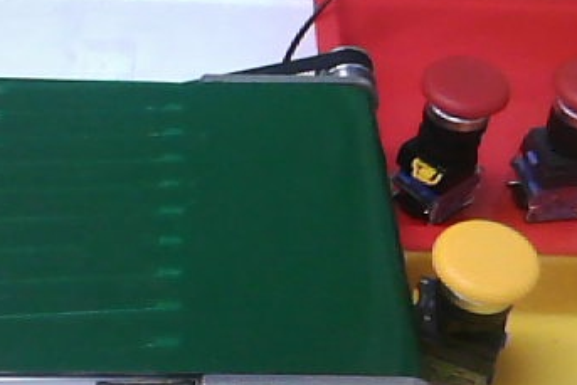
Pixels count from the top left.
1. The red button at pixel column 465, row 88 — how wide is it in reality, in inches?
Roughly 1.4 inches.
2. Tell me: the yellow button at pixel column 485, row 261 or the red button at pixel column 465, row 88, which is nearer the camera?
The yellow button is nearer.
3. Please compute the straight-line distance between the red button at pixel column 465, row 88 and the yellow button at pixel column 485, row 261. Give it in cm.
roughly 9.4 centimetres
